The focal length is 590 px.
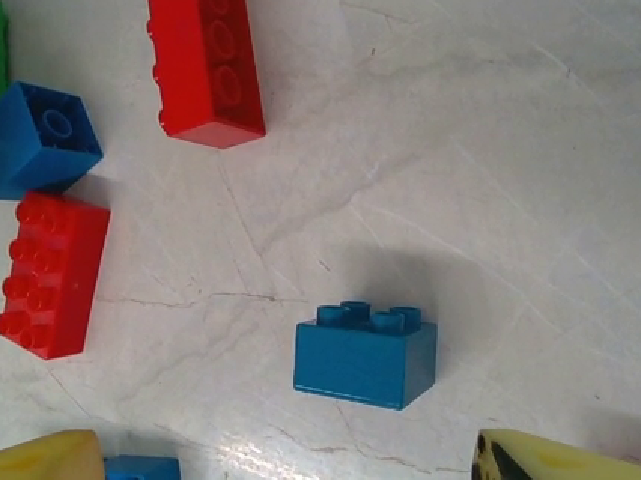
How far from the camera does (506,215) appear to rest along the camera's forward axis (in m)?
0.173

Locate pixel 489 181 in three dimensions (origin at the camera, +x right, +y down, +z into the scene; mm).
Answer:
(49, -17, 175)

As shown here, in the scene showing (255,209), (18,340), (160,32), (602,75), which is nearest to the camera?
(602,75)

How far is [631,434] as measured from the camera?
0.523ft

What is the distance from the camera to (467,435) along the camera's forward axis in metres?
0.177

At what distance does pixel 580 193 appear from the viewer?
0.165 meters

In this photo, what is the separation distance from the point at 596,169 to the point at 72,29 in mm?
215

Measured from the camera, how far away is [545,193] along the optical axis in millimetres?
168

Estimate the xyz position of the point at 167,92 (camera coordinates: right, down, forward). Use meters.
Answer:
(-0.049, -0.048, 0.187)

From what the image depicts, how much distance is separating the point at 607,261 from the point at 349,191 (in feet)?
0.252

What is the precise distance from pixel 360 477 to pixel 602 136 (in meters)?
0.125

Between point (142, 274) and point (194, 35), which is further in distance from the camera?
point (142, 274)

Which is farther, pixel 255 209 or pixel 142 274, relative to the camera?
pixel 142 274

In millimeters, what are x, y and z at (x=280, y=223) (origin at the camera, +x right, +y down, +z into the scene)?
(-14, -6, 205)

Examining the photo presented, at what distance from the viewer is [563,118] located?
0.166 meters

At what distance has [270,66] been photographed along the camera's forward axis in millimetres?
207

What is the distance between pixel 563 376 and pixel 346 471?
7.5 cm

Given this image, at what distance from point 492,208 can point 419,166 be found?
26 mm

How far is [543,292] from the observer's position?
0.168 m

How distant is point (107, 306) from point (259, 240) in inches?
3.12

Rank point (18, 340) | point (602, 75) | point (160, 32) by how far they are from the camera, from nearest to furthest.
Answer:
point (602, 75)
point (160, 32)
point (18, 340)

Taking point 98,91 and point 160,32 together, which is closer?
point 160,32

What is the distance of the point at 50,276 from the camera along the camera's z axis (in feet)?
0.754
